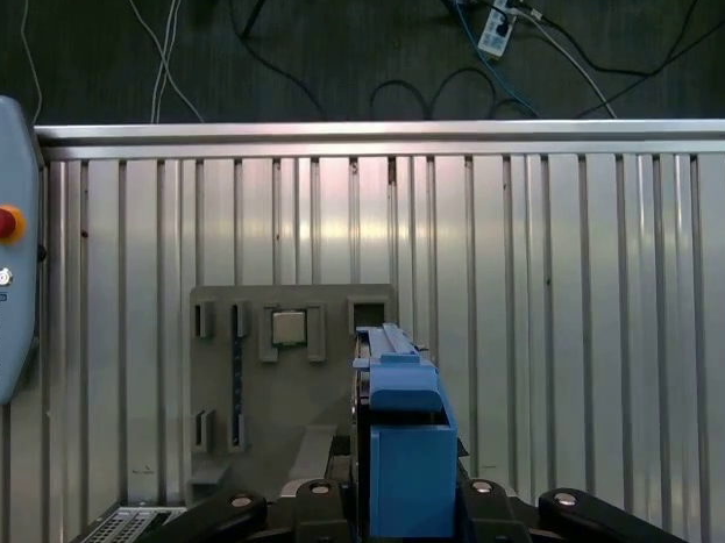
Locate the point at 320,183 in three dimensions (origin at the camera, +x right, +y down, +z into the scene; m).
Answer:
(-0.044, -0.092, 0.482)

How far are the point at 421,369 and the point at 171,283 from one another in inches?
16.06

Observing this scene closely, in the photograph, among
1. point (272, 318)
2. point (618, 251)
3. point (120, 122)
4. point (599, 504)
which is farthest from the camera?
point (120, 122)

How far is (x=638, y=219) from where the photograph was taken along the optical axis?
0.48 m

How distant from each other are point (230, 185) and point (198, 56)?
106.6 centimetres

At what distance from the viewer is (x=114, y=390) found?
46.8 cm

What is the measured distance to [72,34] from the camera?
4.423 ft

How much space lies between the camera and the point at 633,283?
0.48 metres

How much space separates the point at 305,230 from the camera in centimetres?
47.9

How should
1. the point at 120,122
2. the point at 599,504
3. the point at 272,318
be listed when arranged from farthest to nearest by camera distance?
the point at 120,122, the point at 272,318, the point at 599,504

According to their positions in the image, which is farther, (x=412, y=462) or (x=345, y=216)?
(x=345, y=216)

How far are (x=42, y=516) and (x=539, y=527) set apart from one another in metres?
0.55

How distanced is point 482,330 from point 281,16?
1.23m

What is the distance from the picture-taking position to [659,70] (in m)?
1.37

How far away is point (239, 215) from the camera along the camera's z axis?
0.48 meters

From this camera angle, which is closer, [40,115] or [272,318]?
[272,318]

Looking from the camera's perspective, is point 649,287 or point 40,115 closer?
point 649,287

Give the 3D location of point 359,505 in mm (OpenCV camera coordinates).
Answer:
(-1, 60, 117)

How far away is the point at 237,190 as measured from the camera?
0.48 meters

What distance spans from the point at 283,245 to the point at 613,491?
427 millimetres

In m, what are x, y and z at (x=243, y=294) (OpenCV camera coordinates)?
(-0.120, 0.024, 0.465)

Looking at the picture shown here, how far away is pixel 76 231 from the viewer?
1.563ft

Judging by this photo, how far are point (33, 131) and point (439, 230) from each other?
1.371 ft
